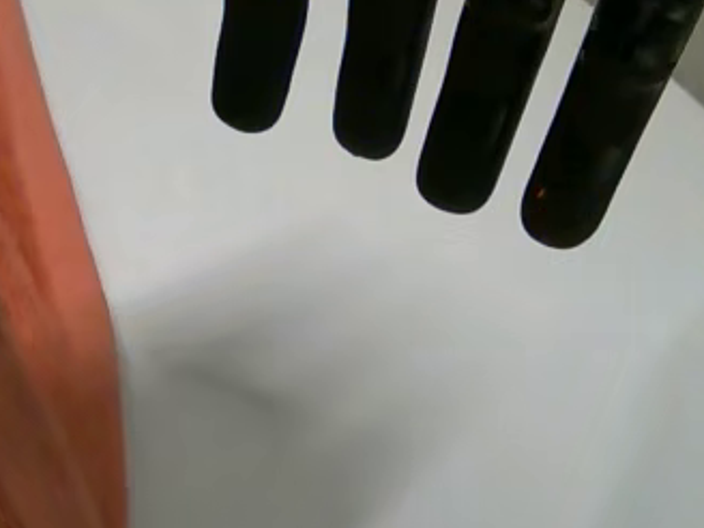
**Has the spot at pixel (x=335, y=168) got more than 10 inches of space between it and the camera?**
Yes.

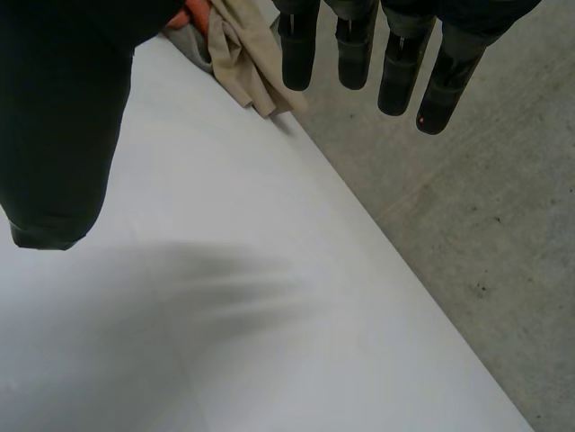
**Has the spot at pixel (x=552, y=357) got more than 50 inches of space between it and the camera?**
No.

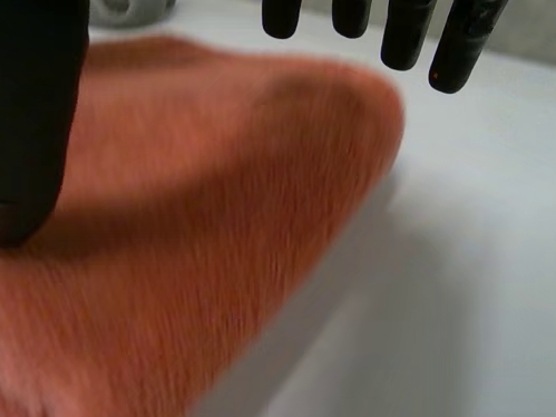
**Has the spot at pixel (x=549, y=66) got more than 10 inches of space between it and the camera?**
Yes.

